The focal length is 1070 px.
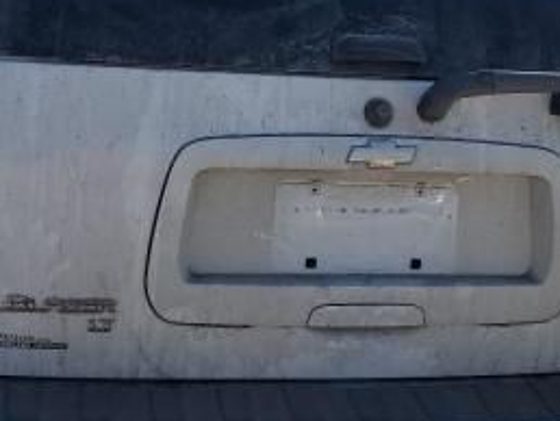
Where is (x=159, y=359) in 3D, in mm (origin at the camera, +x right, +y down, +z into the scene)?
(-234, 289, 2131)

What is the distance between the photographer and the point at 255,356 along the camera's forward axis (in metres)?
2.16

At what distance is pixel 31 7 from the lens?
81.8 inches

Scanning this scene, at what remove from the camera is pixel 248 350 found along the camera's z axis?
2.16 m

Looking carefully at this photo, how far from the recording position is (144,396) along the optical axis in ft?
6.91

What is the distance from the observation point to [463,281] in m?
2.22

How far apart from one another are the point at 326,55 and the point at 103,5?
448 millimetres

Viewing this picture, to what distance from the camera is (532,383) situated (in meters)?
2.28

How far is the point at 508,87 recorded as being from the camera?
6.96 ft

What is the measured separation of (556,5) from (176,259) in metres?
0.98

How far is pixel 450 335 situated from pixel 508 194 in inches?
12.5

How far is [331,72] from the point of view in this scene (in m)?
2.11

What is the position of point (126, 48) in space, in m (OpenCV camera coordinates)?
(-0.29, -0.31, 2.07)

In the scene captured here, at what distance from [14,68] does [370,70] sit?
2.25 ft

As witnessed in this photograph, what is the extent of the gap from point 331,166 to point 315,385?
0.45m

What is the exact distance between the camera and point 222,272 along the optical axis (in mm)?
2137

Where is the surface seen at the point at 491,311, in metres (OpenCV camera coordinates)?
(0.44, 0.21, 2.24)

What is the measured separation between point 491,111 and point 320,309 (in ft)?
1.74
